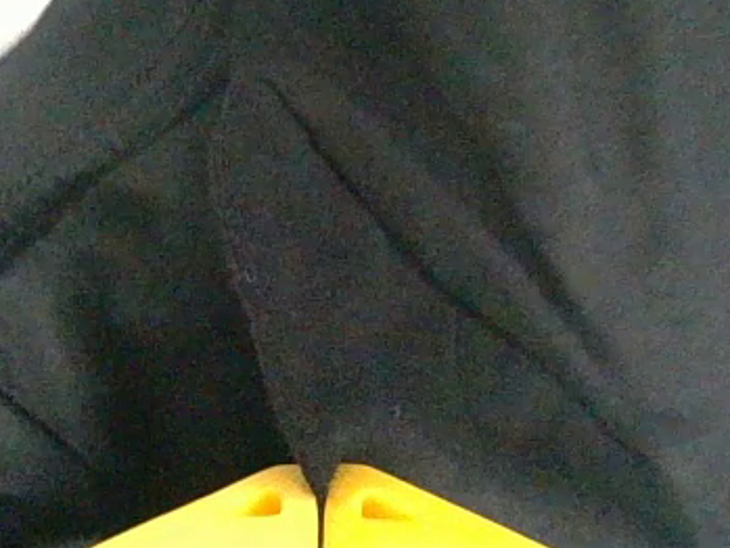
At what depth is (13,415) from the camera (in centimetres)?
16.1

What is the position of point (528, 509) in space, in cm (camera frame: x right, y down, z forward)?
(3.6, 5.2, 19.1)

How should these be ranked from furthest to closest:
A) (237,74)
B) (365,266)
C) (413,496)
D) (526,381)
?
(526,381), (365,266), (237,74), (413,496)

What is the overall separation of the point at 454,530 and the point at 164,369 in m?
0.104

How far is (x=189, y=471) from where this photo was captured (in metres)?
0.180

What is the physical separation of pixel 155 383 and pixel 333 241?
0.157 ft

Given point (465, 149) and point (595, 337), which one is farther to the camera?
point (595, 337)

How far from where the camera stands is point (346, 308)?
0.163 m

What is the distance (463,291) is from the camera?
171 mm

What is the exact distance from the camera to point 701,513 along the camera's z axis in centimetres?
21.5

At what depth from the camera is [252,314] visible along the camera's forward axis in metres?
0.158

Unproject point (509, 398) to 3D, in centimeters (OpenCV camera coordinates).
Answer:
(3.1, 2.7, 18.5)

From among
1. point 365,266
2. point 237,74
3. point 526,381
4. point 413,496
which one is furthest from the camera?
point 526,381

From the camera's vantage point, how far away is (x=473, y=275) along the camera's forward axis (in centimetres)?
16.8

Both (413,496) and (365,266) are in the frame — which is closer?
(413,496)

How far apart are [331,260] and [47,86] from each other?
61mm

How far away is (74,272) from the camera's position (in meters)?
0.151

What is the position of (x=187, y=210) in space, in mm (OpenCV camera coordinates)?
(-33, -12, 151)

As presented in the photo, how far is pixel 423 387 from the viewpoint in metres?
0.175

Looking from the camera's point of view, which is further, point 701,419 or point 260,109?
point 701,419

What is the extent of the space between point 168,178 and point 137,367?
1.64 inches

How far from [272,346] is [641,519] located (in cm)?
10.7
